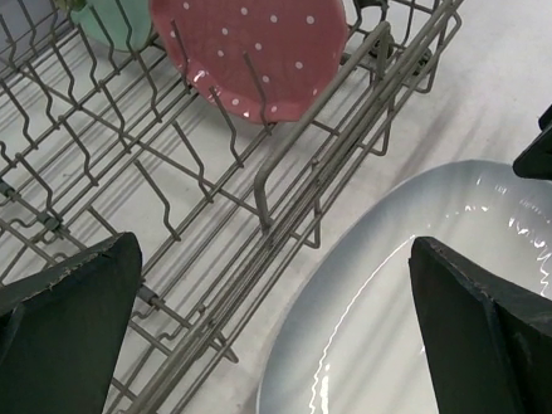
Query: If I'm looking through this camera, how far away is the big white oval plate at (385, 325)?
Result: about 39.4cm
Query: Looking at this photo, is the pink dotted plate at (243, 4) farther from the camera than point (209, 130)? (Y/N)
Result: N
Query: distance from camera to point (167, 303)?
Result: about 42.0cm
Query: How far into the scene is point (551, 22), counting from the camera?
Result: about 54.9cm
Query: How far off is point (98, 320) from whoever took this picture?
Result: about 12.3cm
